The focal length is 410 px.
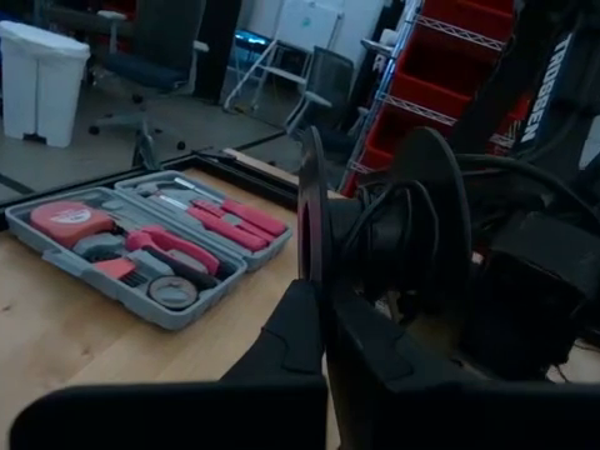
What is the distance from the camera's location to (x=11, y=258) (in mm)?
343

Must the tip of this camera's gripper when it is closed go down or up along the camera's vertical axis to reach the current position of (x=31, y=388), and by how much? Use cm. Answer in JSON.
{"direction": "down", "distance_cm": 8.4}

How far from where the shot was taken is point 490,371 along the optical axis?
214 millimetres

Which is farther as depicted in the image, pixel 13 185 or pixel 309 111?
pixel 309 111

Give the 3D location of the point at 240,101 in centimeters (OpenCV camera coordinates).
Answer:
(-64.3, -132.5, 435.7)

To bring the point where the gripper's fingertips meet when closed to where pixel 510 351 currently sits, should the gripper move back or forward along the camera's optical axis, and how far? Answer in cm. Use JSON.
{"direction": "forward", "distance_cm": 10.1}

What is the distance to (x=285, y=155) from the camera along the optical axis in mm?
3456

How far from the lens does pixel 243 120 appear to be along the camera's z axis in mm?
4052

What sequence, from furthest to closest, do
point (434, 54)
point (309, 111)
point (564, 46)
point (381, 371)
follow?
1. point (309, 111)
2. point (434, 54)
3. point (564, 46)
4. point (381, 371)

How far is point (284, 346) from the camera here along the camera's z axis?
0.225 feet

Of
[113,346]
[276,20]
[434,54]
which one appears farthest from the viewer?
[276,20]

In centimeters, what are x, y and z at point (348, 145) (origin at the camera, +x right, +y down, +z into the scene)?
(33.3, -55.4, 285.3)

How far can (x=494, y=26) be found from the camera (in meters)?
1.533

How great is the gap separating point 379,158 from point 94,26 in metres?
2.324

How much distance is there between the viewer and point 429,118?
1694 millimetres

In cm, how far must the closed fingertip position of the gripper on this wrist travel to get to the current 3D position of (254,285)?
33.0

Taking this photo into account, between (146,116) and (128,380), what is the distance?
3.233 meters

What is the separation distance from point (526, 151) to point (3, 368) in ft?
1.320

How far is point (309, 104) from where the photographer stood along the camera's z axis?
307.4 centimetres

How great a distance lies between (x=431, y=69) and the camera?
1751 millimetres

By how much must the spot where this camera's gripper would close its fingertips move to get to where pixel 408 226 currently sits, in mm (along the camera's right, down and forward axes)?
(27, -19, 17)

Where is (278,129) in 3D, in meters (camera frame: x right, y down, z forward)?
(-0.224, -0.960, 4.083)

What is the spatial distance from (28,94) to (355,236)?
265.1cm

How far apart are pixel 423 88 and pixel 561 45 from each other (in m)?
1.434

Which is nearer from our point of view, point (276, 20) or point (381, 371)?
point (381, 371)

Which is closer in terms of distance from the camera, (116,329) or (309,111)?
(116,329)

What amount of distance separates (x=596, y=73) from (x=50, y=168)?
2394 mm
